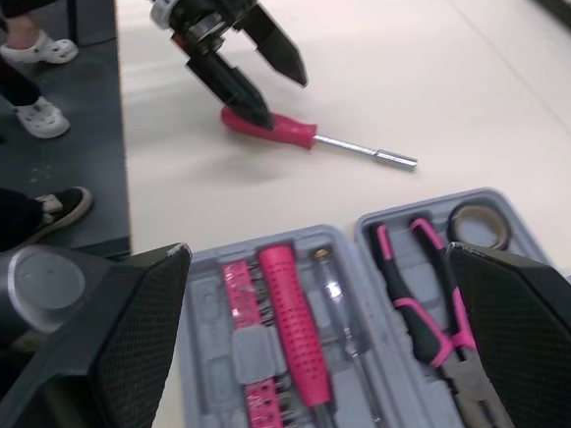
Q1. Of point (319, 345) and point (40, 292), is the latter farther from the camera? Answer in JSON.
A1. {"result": true}

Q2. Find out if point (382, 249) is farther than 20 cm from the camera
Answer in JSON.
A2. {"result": true}

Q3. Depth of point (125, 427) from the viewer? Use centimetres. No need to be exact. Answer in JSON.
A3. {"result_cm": 6}

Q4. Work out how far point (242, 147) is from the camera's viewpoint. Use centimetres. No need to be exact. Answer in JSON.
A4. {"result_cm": 33}

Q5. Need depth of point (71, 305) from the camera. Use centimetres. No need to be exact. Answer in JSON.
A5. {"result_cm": 33}

